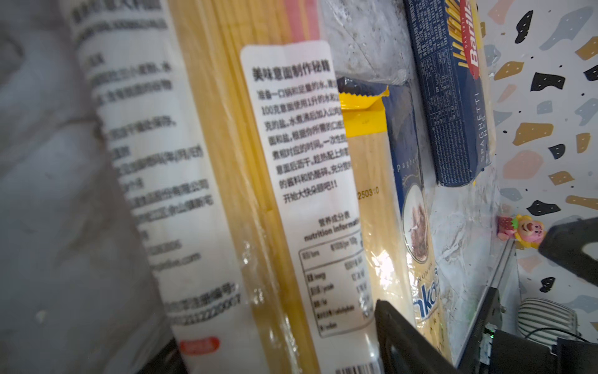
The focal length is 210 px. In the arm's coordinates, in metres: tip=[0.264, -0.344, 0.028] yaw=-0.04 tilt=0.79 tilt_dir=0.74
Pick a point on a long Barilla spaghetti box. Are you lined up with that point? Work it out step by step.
Long Barilla spaghetti box: pixel (445, 30)
Going straight down, the gripper lands at: (293, 318)
Gap right in the picture ~ 0.166 m
Gap up in the picture ~ 0.200 m
Picture right, in the arm's axes = (cos(yaw), sin(yaw)) = (cos(-0.04), sin(-0.04)) = (0.999, -0.040)
Picture up, in the arm's axes = (-sin(yaw), cos(yaw)) = (0.040, 0.999)
Move = gap right * picture right + gap up * picture up = 0.166 * (0.999, -0.040) + 0.200 * (0.040, 0.999) = (0.174, 0.193) m
New position = tip + move = (0.264, -0.344) + (0.174, 0.193) = (0.438, -0.151) m
Distance to move = sqrt(0.174**2 + 0.193**2) = 0.260 m
Lined up (within 0.02 m)? 0.260 >= 0.02, so no
